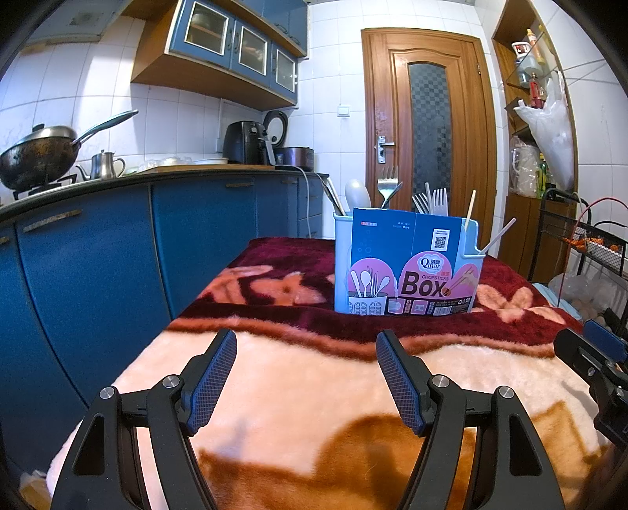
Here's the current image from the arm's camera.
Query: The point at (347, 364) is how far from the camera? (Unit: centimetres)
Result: 19.1 centimeters
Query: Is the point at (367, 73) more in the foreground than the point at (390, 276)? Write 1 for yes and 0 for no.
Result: 0
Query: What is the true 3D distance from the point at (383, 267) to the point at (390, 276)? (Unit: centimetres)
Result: 1.3 centimeters
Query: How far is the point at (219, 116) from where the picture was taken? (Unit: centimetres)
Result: 120.3 centimeters
